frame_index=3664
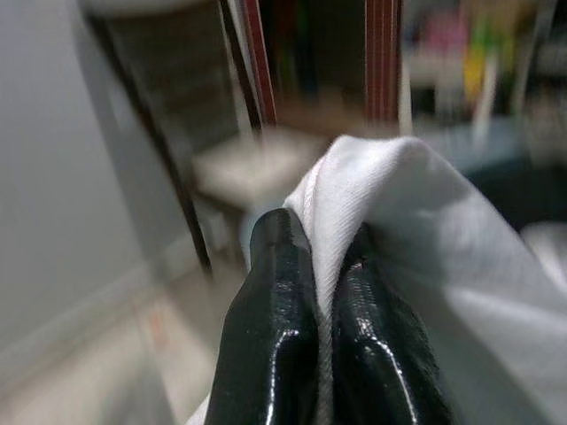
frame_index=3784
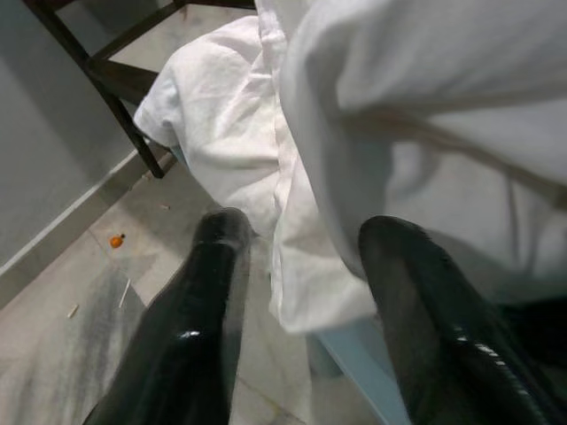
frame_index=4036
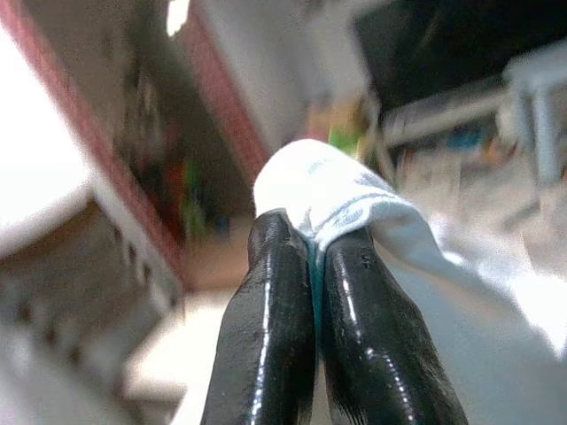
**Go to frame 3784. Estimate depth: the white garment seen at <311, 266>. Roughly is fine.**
13cm, roughly.

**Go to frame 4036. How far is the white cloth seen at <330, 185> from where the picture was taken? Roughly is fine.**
Roughly 9cm.

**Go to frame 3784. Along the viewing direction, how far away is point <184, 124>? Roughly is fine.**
It's roughly 27cm from the lens.

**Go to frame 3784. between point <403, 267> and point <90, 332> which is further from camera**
Farther: point <90, 332>

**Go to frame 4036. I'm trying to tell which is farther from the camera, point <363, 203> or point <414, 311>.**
Looks like point <363, 203>.

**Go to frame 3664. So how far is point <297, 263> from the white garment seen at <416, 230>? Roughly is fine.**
Straight line: 4cm.

